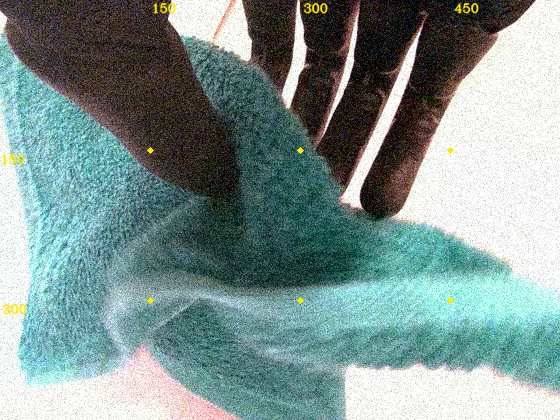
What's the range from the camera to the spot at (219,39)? Roughly 898mm.
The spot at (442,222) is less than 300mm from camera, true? No.
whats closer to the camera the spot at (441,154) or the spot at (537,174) The spot at (537,174).
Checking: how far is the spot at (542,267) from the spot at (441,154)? Roughly 243mm.
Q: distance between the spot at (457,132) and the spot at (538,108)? Roughly 115mm.
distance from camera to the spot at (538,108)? Roughly 538mm.
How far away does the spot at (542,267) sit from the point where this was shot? Roughly 541mm.
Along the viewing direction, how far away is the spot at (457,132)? Roughly 603mm.
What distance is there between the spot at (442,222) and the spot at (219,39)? Roughly 704mm.
